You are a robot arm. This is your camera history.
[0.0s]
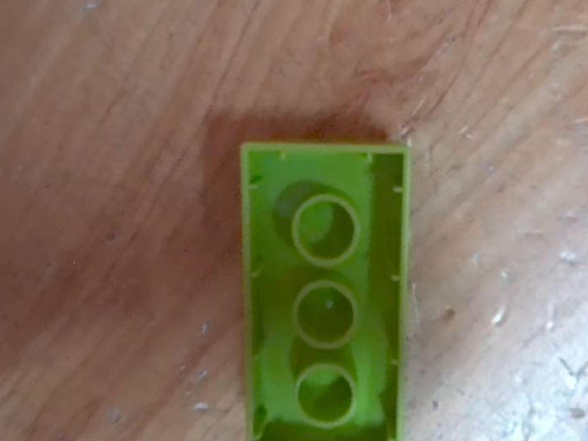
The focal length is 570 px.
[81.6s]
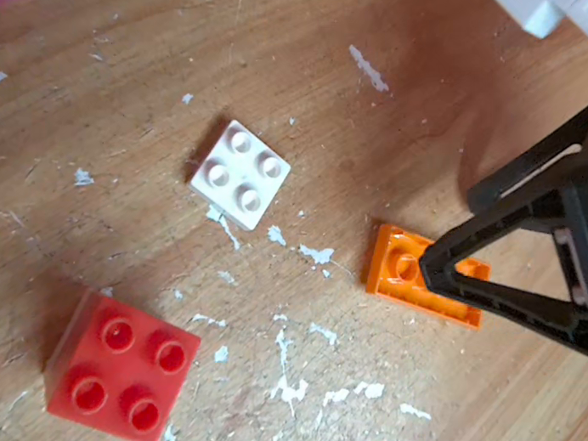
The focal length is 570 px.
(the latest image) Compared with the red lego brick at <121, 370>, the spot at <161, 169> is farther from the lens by 6.5 centimetres.
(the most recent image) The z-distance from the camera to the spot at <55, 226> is 22.0 centimetres.
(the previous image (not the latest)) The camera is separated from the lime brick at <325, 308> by 11.5 centimetres.
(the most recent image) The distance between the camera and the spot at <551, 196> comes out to 19.7 centimetres.
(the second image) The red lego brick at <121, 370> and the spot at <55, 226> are 7.3 centimetres apart.
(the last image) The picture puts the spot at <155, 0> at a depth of 23.8 centimetres.
